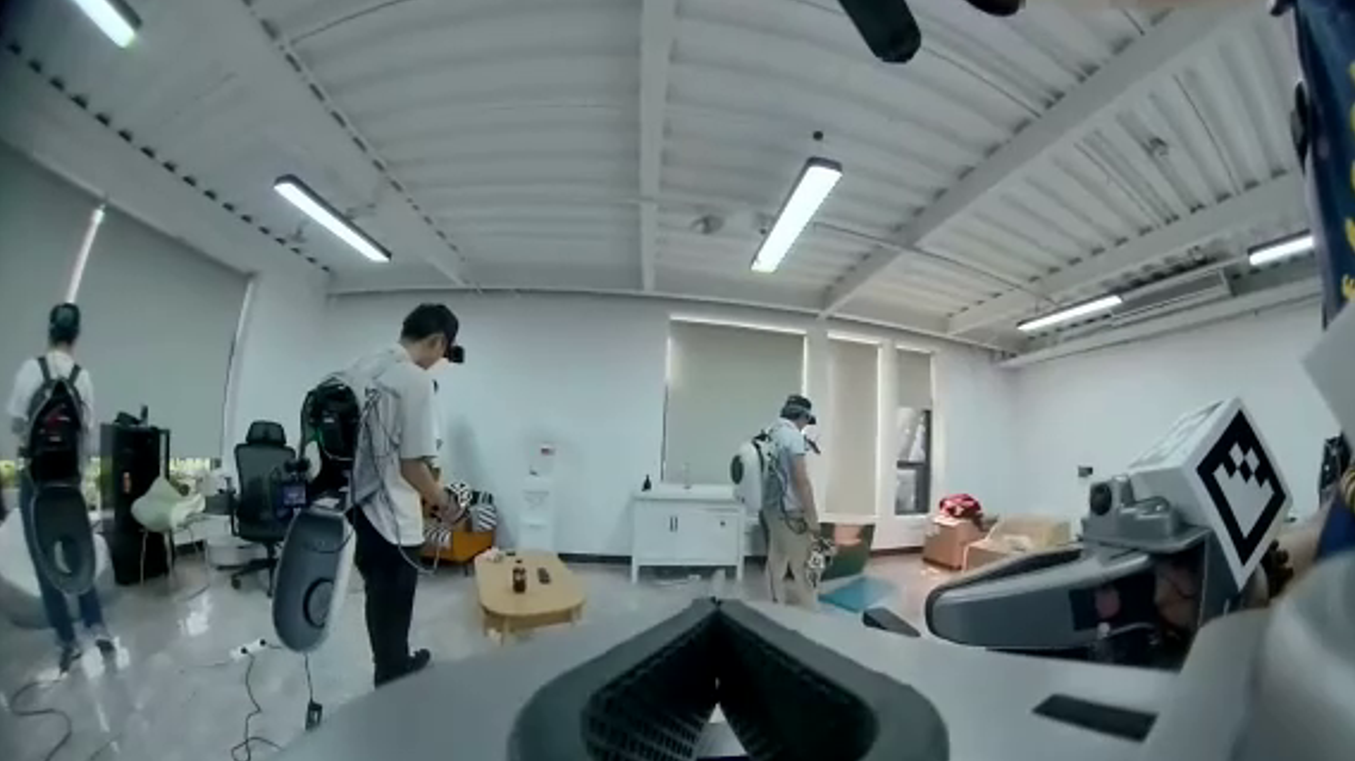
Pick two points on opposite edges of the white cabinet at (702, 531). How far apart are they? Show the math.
Actual span ≈ 103.8 cm
Edge pixels: (630, 531), (745, 531)
Span in pixels = 745 - 630 = 115 px
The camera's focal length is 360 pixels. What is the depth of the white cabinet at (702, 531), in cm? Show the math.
Depth = focal length * actual span / span in pixels = 360 * 103.8 / 115 = 324.9 cm
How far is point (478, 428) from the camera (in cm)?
324.2
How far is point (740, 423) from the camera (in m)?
3.872
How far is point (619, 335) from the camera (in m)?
3.619
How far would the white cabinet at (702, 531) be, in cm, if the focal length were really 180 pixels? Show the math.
Depth = focal length * actual span / span in pixels = 180 * 103.8 / 115 = 162.5 cm
